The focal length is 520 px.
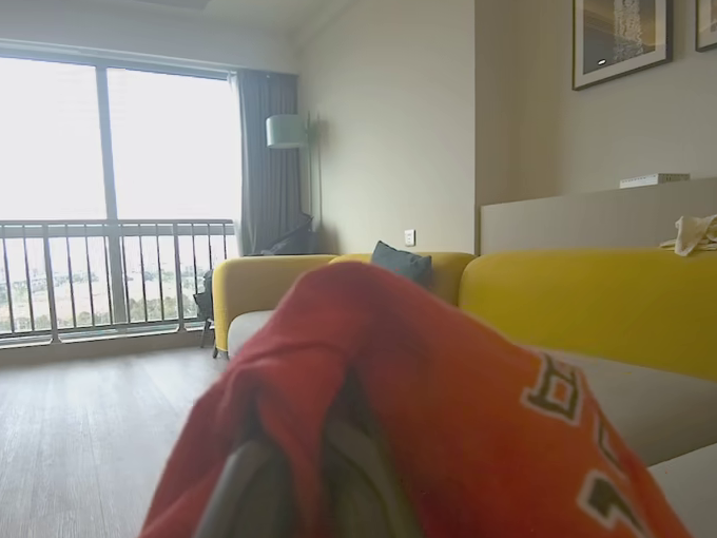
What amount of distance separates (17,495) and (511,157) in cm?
239.2

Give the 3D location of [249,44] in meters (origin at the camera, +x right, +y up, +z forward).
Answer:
(-0.750, 1.532, 3.587)

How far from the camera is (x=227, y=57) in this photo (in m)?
3.514

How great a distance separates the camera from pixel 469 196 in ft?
8.240

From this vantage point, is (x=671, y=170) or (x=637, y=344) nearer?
(x=637, y=344)

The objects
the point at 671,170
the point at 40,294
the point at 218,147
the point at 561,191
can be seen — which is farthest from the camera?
the point at 218,147

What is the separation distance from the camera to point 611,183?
2170 millimetres

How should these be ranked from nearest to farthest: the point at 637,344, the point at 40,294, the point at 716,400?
1. the point at 716,400
2. the point at 637,344
3. the point at 40,294

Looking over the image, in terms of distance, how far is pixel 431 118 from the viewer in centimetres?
272.0

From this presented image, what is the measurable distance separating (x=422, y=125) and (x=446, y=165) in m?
0.289

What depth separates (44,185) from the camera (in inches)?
125.46

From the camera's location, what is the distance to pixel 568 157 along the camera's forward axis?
234.2cm

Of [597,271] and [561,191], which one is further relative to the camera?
[561,191]

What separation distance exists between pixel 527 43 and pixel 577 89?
15.40 inches

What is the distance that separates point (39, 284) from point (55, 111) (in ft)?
3.626

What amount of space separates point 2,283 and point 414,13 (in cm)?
288.3

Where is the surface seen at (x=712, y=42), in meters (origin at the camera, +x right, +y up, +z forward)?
(1.186, 0.760, 1.816)

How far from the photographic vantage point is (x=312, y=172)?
3825 mm

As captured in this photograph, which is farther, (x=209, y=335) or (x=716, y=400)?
(x=209, y=335)

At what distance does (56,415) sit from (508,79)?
8.297ft

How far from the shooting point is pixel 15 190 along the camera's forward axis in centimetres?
310.1

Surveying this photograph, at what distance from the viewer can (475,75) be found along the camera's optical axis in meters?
2.462

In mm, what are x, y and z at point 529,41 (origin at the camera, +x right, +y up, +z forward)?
(789, 1052, 2502)
